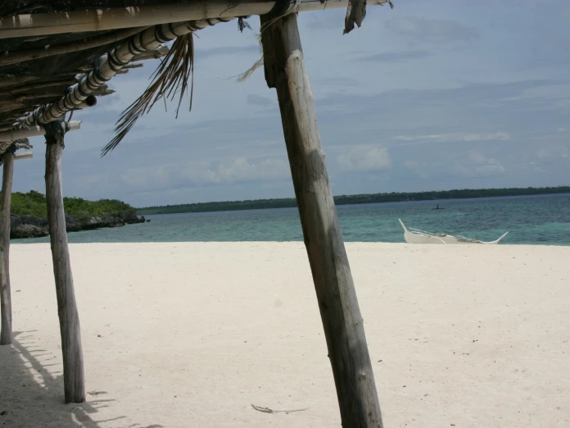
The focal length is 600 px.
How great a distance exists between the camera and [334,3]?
8.77 ft

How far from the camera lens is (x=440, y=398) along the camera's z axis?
4425mm

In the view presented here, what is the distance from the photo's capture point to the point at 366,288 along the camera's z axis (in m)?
8.77

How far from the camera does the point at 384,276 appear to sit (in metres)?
9.60

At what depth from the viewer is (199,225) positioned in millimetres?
66942

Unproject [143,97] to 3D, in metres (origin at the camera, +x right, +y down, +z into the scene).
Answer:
(-0.80, -0.65, 3.36)

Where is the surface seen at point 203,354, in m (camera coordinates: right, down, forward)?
(-0.80, 1.39, 5.89)

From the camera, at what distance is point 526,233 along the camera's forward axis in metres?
30.9

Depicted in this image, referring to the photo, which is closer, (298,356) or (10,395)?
(10,395)

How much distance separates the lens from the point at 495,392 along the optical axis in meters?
4.53

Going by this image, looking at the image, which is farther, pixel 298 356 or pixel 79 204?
pixel 79 204

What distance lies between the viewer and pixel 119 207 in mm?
63642

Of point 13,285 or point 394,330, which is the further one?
point 13,285

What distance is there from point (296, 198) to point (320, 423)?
2199 millimetres

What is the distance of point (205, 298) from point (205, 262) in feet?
10.5

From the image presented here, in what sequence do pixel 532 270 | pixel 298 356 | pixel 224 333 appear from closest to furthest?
pixel 298 356 < pixel 224 333 < pixel 532 270

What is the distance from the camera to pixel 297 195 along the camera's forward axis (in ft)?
7.94

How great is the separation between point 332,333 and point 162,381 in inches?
122

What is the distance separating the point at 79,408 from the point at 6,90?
2336 millimetres

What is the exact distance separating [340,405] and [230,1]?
170 cm

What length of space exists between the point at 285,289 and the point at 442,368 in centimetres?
399

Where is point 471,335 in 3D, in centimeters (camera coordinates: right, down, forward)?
(190, 124, 609)

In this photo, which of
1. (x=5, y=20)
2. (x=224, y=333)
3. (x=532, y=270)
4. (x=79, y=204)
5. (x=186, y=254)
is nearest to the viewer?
(x=5, y=20)
